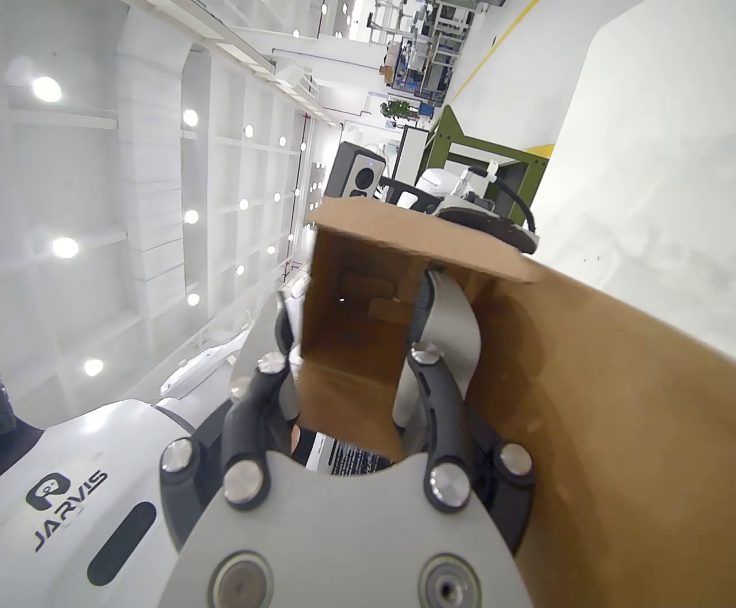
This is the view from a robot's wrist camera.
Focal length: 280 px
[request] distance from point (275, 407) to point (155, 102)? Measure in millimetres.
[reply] 4813 millimetres
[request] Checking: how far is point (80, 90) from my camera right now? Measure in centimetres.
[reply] 272.2 centimetres
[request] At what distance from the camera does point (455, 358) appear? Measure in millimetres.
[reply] 89 millimetres
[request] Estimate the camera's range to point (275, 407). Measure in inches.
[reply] 3.0 inches
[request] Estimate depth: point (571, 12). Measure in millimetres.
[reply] 1288 millimetres
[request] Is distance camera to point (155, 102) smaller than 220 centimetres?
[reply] No
